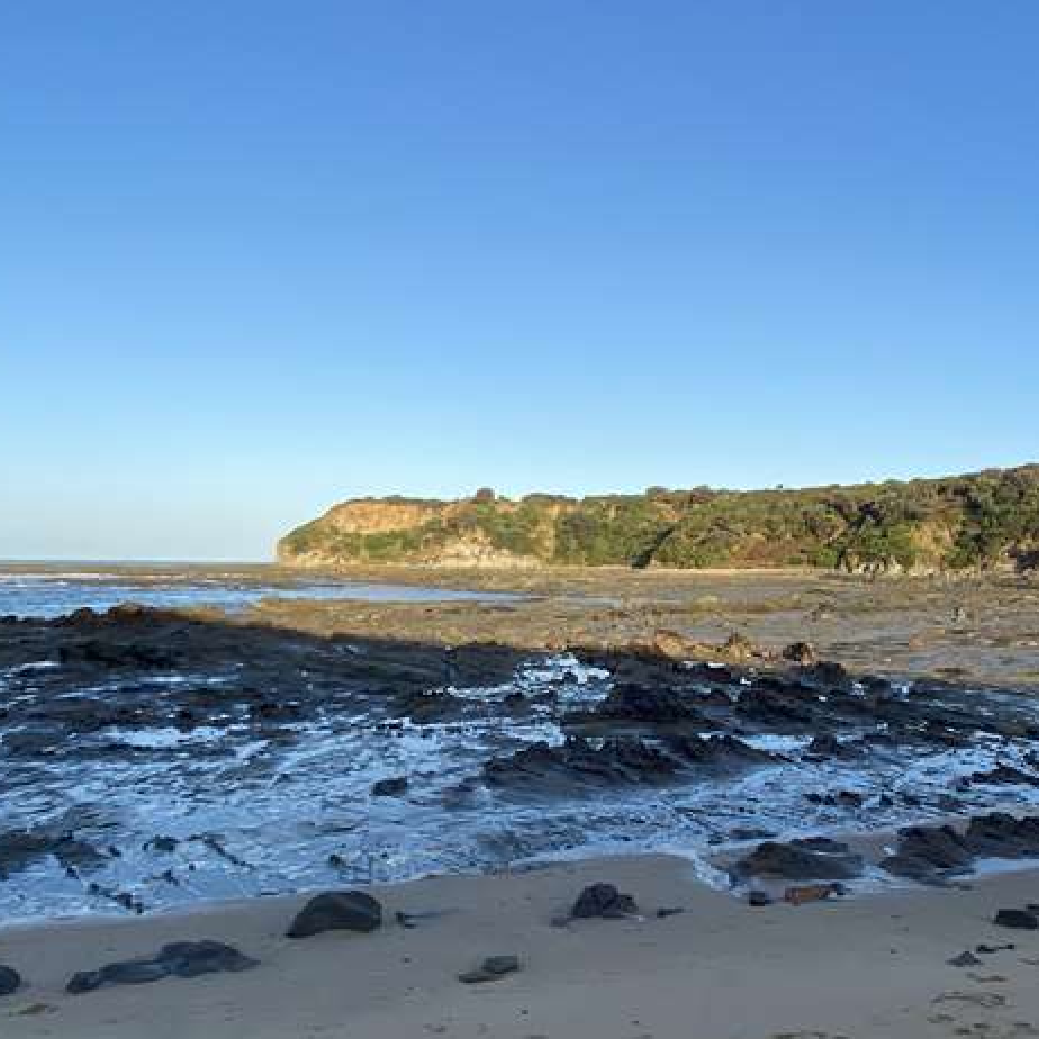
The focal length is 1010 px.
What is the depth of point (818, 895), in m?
6.125
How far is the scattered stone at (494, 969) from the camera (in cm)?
492.2
